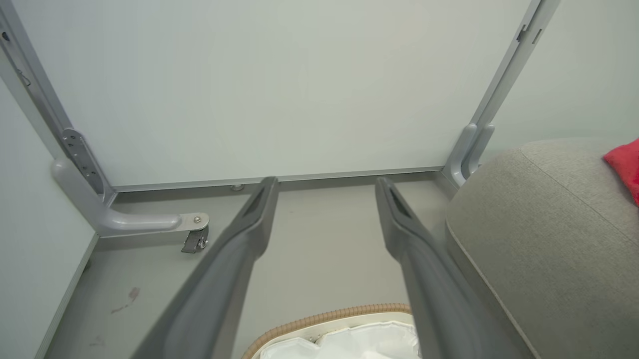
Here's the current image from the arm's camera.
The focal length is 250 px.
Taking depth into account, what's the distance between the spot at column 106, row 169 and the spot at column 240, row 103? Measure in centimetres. 34.4 centimetres
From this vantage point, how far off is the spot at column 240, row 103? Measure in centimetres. 51.1 centimetres
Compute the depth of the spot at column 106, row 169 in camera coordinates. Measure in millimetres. 530 millimetres
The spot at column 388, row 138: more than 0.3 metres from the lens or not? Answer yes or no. yes
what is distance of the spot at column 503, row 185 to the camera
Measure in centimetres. 42.5 centimetres
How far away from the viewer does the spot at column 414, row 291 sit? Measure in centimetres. 6.8 centimetres
